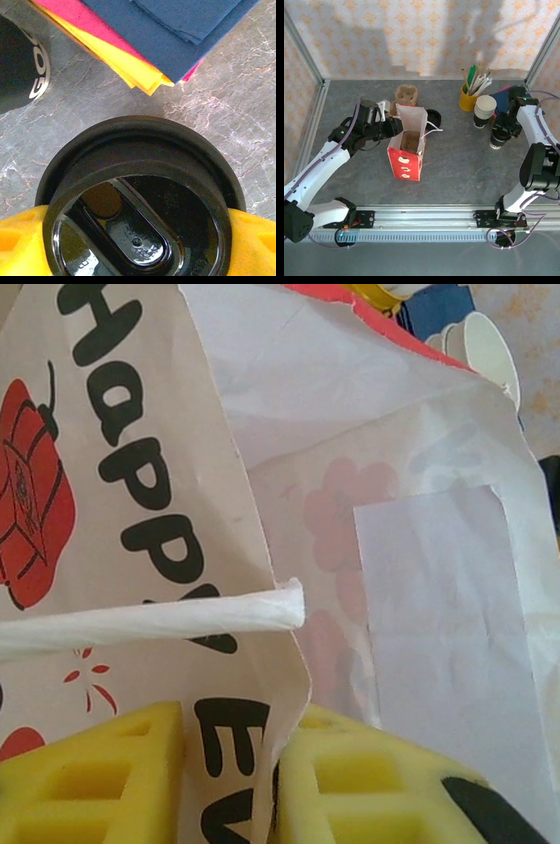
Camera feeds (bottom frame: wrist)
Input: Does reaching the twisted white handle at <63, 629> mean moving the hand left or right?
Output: left
